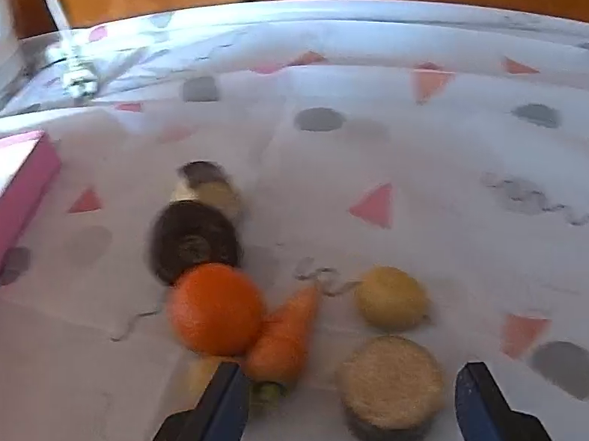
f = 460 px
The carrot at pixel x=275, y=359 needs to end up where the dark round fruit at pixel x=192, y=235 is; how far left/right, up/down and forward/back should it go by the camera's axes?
Left: 0.043 m / up: 0.047 m / forward: 0.033 m.

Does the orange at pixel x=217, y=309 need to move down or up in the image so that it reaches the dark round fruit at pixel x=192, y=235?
Up.

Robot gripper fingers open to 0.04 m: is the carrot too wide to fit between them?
No.

